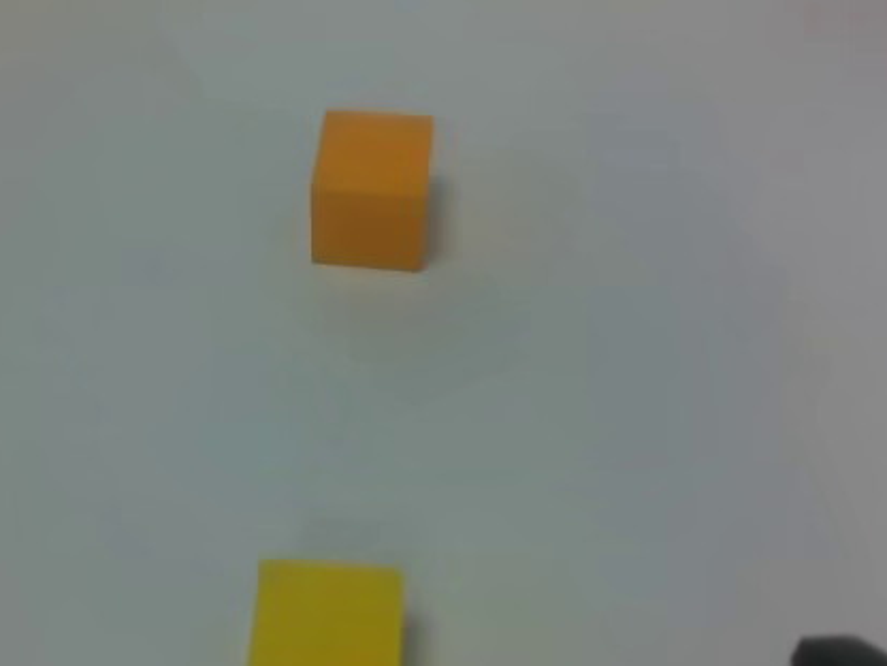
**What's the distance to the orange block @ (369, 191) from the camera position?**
37.1 cm.

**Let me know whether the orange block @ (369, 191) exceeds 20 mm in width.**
Yes.

